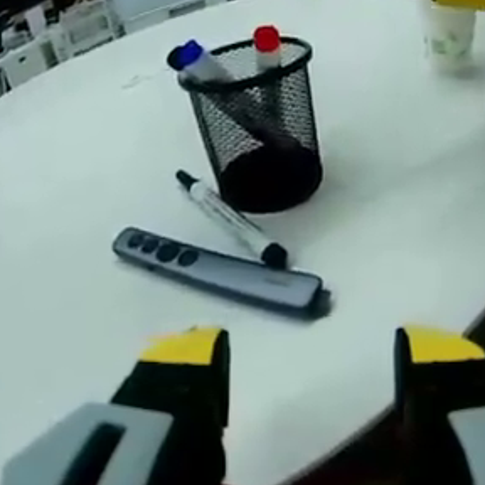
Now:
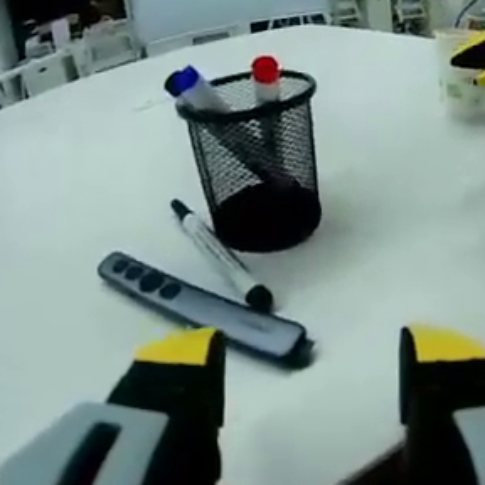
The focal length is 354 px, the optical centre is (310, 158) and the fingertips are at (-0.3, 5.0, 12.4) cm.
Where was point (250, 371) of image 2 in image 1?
[271, 324]
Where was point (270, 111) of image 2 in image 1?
[272, 78]
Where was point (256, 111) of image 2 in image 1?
[259, 79]
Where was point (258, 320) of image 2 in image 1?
[275, 276]
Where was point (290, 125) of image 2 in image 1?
[291, 89]
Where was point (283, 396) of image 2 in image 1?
[304, 346]
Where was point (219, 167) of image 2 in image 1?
[223, 135]
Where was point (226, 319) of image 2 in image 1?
[244, 278]
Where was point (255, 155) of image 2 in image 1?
[259, 120]
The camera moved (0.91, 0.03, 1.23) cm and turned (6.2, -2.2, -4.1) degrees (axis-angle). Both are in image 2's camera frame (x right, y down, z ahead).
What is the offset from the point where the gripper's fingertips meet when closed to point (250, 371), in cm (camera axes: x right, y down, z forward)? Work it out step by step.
Same point in image 1: (271, 324)
Lens distortion: too large to triangulate
Estimated depth ≈ 14.8 cm
Right of the camera ≈ -3.0 cm
Down from the camera ≈ 10.3 cm
Offset = (right, down, depth) − fingertips = (-3.0, 10.3, 14.8) − (-0.3, 5.0, 12.4) = (-2.7, 5.3, 2.4) cm
Between the fingers? no
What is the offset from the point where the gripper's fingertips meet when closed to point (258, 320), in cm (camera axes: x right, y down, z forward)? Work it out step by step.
Same point in image 1: (275, 276)
Lens distortion: too large to triangulate
Estimated depth ≈ 16.3 cm
Right of the camera ≈ -2.6 cm
Down from the camera ≈ 8.1 cm
Offset = (right, down, depth) − fingertips = (-2.6, 8.1, 16.3) − (-0.3, 5.0, 12.4) = (-2.3, 3.1, 3.9) cm
Between the fingers? no
